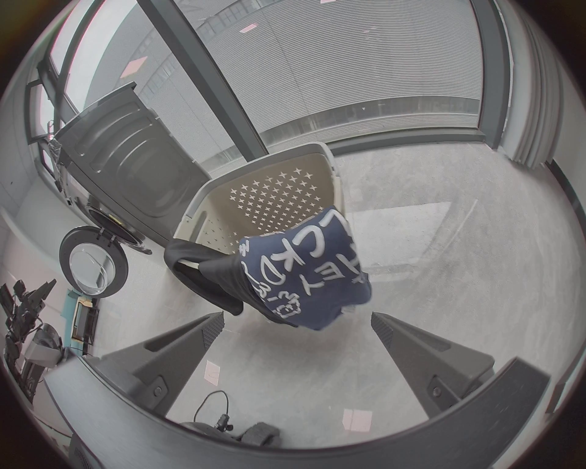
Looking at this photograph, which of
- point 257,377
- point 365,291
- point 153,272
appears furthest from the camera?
point 153,272

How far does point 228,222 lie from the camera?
49.7cm

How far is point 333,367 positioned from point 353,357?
2.38 inches

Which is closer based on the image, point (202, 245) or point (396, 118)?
point (202, 245)

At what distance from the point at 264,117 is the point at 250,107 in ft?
0.320

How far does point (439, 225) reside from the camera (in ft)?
1.439

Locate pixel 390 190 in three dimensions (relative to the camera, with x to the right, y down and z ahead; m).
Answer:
(0.409, -0.183, 0.598)

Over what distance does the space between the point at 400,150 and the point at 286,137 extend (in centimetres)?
67.0

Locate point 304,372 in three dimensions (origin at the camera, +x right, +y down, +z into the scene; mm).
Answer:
(30, 400, 368)

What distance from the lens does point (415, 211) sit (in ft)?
1.657

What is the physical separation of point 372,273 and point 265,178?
0.423m

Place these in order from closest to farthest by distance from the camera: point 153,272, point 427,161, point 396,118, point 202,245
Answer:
point 202,245
point 427,161
point 396,118
point 153,272

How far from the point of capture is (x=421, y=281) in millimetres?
381

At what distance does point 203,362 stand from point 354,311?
0.621 meters

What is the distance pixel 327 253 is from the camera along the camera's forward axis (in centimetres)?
16.6

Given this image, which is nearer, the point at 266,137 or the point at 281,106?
the point at 281,106

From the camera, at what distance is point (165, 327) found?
25.53 inches

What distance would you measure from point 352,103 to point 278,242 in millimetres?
914

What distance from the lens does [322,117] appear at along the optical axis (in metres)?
0.761

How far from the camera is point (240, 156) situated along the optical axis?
3.333 feet

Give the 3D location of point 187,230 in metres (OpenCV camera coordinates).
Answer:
(-0.280, -0.009, 0.368)

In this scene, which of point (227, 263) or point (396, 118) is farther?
point (396, 118)

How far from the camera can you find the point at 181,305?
690 millimetres
